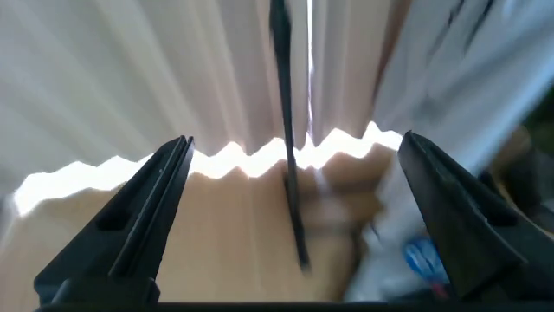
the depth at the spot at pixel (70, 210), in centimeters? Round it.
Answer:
115 cm.
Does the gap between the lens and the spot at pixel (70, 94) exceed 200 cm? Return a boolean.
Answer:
False
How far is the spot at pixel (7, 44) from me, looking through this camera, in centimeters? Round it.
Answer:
63 cm.
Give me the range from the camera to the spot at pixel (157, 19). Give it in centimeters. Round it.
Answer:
62 cm.
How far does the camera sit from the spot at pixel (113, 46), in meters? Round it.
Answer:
0.66 m.
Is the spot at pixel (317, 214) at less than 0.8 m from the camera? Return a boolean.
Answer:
False
